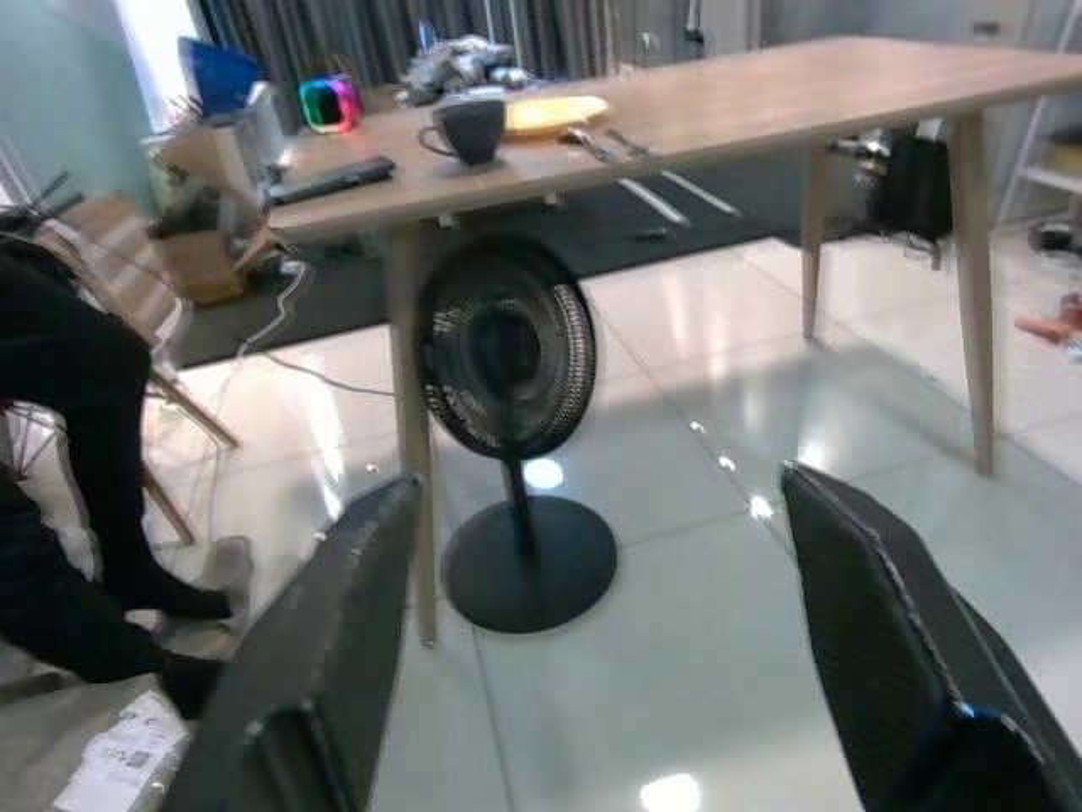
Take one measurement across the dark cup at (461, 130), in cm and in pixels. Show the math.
Actual size: about 6.7 cm
Endpoints: (461, 100), (461, 159)
Size in pixels = 159 - 100 = 59 px
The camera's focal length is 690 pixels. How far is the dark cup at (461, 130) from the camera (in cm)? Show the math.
Depth = focal length * actual size / size in pixels = 690 * 6.7 / 59 = 78.4 cm
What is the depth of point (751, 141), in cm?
81.3
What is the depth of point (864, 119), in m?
0.838
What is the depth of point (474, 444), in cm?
95.6
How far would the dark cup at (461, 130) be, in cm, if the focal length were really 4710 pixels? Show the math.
Depth = focal length * actual size / size in pixels = 4710 * 6.7 / 59 = 534.9 cm
